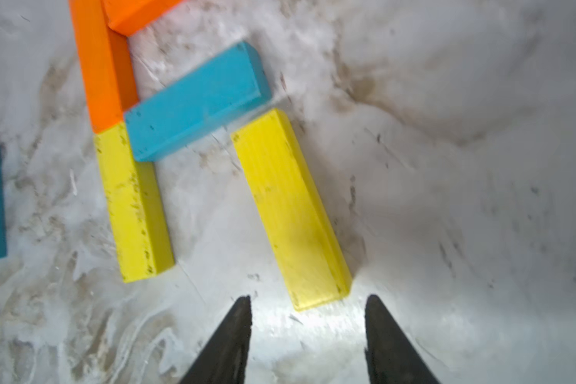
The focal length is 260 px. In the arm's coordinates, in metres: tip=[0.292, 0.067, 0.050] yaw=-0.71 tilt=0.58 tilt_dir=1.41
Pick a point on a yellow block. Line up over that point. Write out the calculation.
Yellow block: pixel (315, 271)
Going straight down, the gripper lands at: (328, 282)
Offset right in the picture ≈ -0.006 m
Offset up in the picture ≈ 0.004 m
Picture right, in the arm's axes = (cos(yaw), sin(yaw)) = (cos(-0.71), sin(-0.71)) = (0.758, -0.652)
Picture up, in the arm's axes = (-sin(yaw), cos(yaw)) = (0.652, 0.758)
Move = offset right × picture right + offset up × picture up = -0.006 × (0.758, -0.652) + 0.004 × (0.652, 0.758) = (-0.002, 0.007) m
Goal = tip + move = (0.292, 0.067) + (-0.002, 0.007) = (0.290, 0.074) m
Length of the move = √((-0.002)² + 0.007²) = 0.007 m
Lined up before moving (within 0.02 m)? 0.007 < 0.02, so yes
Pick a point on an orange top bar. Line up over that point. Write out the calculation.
Orange top bar: pixel (104, 54)
Going straight down, the gripper lands at: (328, 282)
Offset right in the picture ≈ -0.142 m
Offset up in the picture ≈ 0.114 m
Picture right, in the arm's axes = (cos(yaw), sin(yaw)) = (cos(-0.71), sin(-0.71)) = (0.758, -0.652)
Picture up, in the arm's axes = (-sin(yaw), cos(yaw)) = (0.652, 0.758)
Move = offset right × picture right + offset up × picture up = -0.142 × (0.758, -0.652) + 0.114 × (0.652, 0.758) = (-0.033, 0.179) m
Goal = tip + move = (0.292, 0.067) + (-0.033, 0.179) = (0.259, 0.246) m
Length of the move = √((-0.033)² + 0.179²) = 0.182 m
Lined up before moving (within 0.02 m)? 0.182 ≥ 0.02, so no
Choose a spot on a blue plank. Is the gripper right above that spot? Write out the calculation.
Blue plank: pixel (225, 90)
Going straight down, the gripper lands at: (328, 282)
Offset right in the picture ≈ -0.053 m
Offset up in the picture ≈ 0.086 m
Picture right, in the arm's axes = (cos(yaw), sin(yaw)) = (cos(-0.71), sin(-0.71)) = (0.758, -0.652)
Picture up, in the arm's axes = (-sin(yaw), cos(yaw)) = (0.652, 0.758)
Move = offset right × picture right + offset up × picture up = -0.053 × (0.758, -0.652) + 0.086 × (0.652, 0.758) = (0.016, 0.100) m
Goal = tip + move = (0.292, 0.067) + (0.016, 0.100) = (0.308, 0.167) m
Length of the move = √(0.016² + 0.100²) = 0.101 m
Lined up (within 0.02 m)? 0.101 ≥ 0.02, so no
